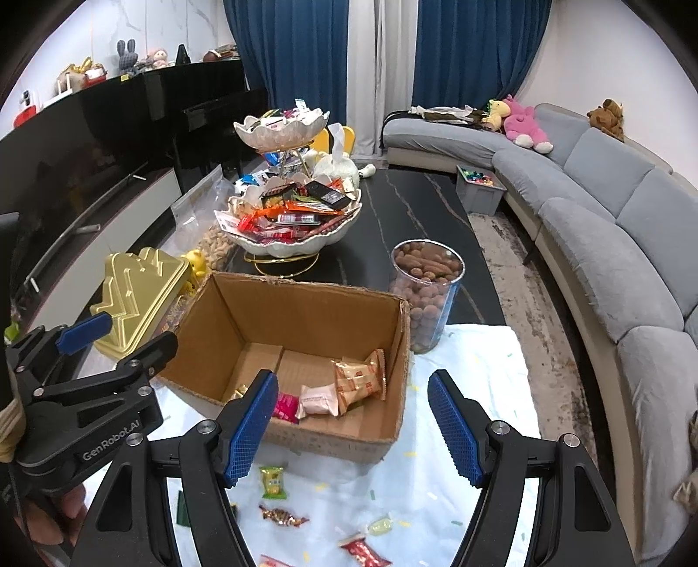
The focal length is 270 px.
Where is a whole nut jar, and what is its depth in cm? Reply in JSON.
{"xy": [427, 270], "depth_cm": 35.6}
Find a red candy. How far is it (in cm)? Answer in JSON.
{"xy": [287, 404], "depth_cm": 31.1}
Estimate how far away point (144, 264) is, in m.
0.316
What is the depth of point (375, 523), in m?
0.228
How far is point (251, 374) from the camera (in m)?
0.355
